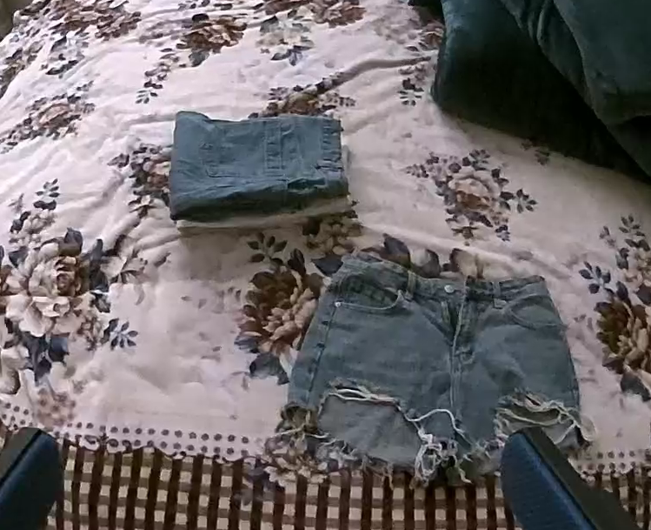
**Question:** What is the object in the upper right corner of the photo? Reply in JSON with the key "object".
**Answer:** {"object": "dark green fabric, possibly a blanket"}

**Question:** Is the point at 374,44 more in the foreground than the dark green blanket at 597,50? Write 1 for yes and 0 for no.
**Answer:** 0

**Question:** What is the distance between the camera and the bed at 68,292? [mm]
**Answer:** 880 millimetres

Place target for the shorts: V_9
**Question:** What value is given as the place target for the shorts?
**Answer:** V_9

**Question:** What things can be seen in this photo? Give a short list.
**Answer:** Denim shorts, a folded denim garment, floral bedding, dark green fabric, gripper fingers

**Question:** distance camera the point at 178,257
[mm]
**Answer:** 925 millimetres

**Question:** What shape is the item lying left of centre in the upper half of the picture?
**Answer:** It is roughly a rectangle.

